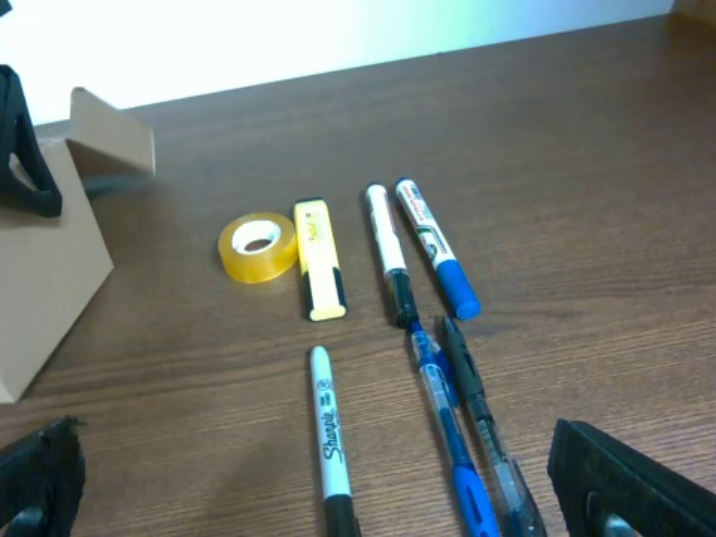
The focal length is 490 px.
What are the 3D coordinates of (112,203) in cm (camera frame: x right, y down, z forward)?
(-21.7, -5.7, 41.0)

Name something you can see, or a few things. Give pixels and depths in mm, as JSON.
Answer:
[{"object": "wooden table", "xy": [624, 178], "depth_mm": 389}, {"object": "tape roll", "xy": [258, 245], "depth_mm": 342}]

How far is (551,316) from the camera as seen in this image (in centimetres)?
29.4

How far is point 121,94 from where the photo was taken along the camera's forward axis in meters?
0.55

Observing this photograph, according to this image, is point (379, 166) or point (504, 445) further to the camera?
point (379, 166)

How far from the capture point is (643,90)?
0.49 m

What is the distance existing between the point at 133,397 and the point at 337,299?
0.430 feet

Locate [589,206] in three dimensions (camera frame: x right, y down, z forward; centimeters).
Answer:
(16.8, -4.5, 36.6)

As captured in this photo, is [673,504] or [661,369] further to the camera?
[661,369]

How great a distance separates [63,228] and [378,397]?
0.22 meters

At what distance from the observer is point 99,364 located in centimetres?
28.5

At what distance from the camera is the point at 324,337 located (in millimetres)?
291

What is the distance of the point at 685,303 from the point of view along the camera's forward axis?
296mm

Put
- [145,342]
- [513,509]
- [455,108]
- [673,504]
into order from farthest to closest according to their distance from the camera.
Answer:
[455,108] > [145,342] > [513,509] > [673,504]

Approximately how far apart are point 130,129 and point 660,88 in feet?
1.66

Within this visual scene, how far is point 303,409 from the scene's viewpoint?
0.26 metres

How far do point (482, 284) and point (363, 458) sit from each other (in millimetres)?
138

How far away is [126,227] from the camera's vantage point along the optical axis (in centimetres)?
38.3
